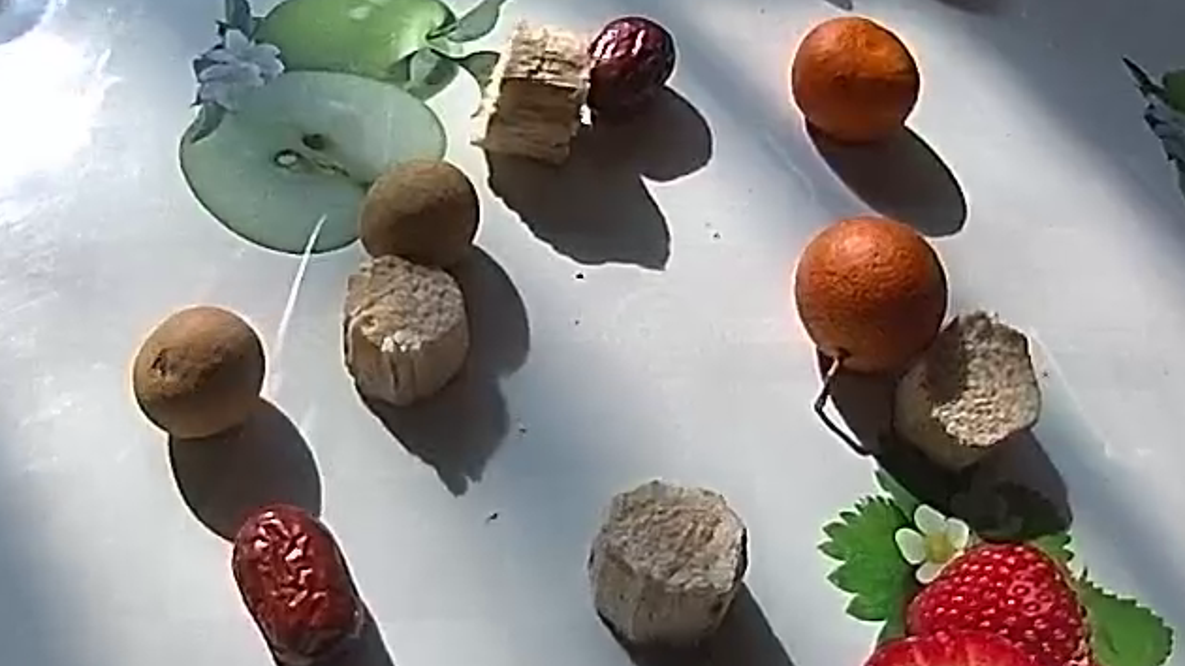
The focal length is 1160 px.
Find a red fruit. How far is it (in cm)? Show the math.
Pixel: (294, 578)
Edges: (258, 508), (330, 653)
Size in pixels = sqrt((330 - 258)**2 + (653 - 508)**2) = 162 px
Real size ~ 2.8 cm
Distance from the camera = focal length * real size / size in pixels = 1160 * 2.8 / 162 = 20.0 cm
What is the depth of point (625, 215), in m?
0.258
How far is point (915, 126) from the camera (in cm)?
28.2
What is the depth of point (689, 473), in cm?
22.5
